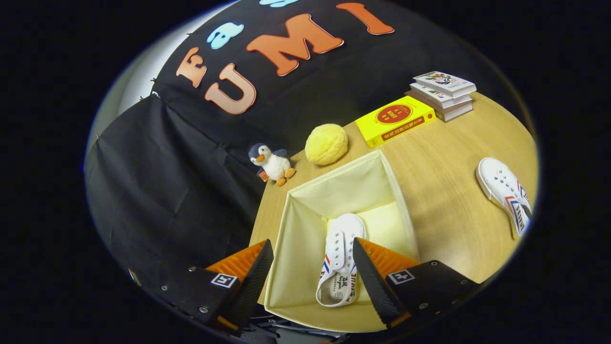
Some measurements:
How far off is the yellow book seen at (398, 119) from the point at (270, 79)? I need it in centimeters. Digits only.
59.7
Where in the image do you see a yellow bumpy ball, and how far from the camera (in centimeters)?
(327, 144), 50.1 cm
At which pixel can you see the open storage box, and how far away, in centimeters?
(305, 210), 33.0 cm
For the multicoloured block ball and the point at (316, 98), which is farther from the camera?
not in this picture
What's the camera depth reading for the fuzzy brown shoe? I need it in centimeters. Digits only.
not found
